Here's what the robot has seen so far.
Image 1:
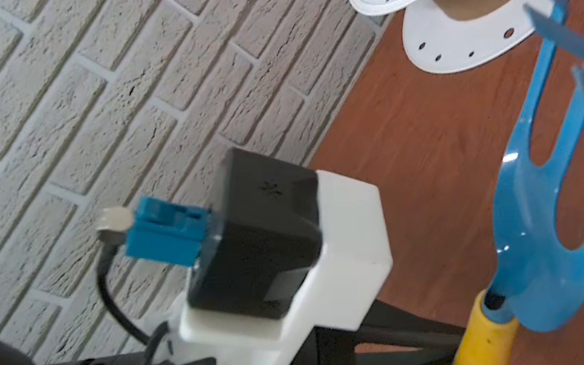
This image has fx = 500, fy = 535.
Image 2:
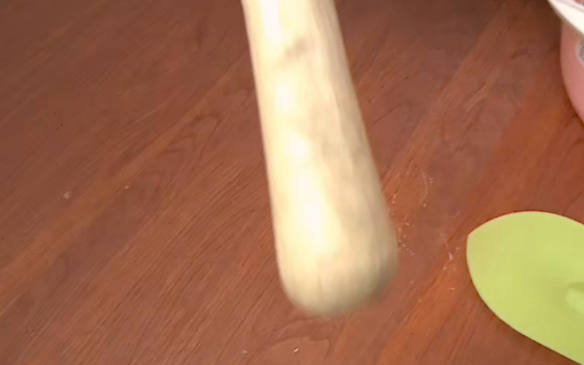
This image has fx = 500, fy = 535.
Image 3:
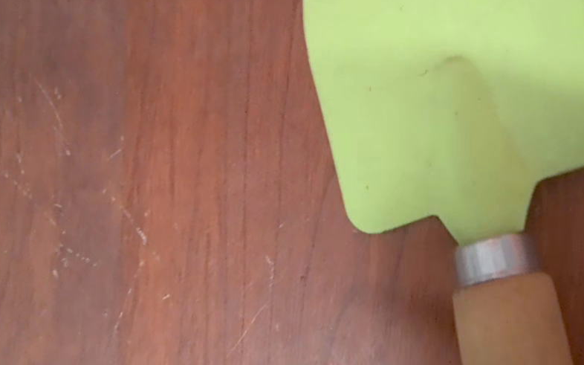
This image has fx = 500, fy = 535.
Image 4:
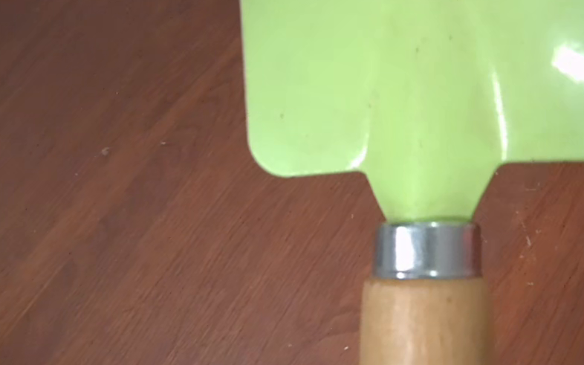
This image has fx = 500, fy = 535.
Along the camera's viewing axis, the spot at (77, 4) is 19 inches out.
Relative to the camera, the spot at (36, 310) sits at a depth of 14 inches.
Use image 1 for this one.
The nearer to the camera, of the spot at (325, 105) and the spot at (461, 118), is the spot at (461, 118).
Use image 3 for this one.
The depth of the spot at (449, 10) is 4 inches.
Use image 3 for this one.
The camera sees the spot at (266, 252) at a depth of 6 inches.
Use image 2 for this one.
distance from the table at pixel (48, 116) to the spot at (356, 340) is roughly 13 inches
